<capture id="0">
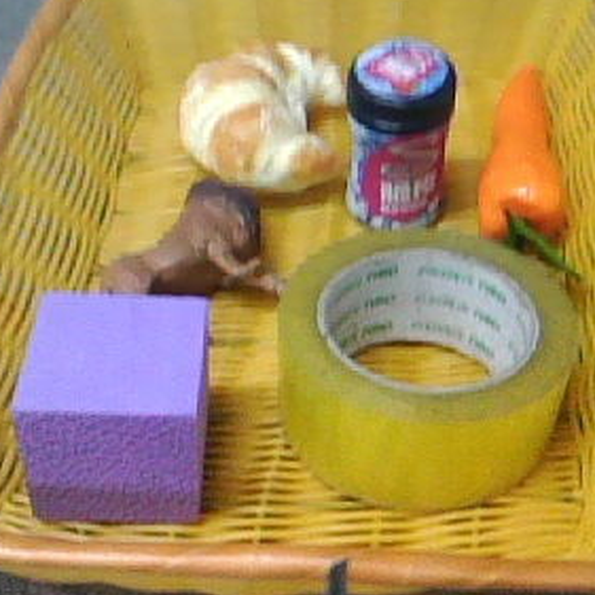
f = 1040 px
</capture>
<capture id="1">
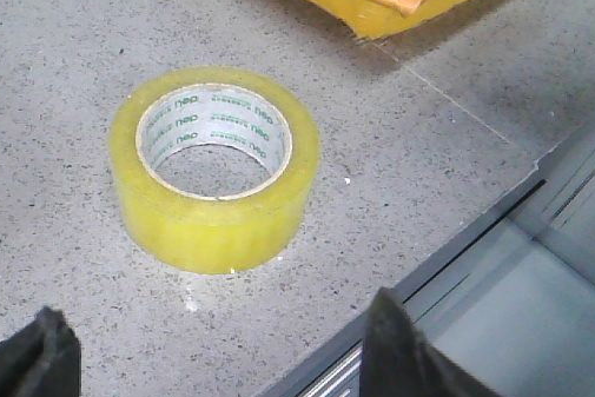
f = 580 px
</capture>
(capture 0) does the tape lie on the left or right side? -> Right.
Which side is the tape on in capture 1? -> Left.
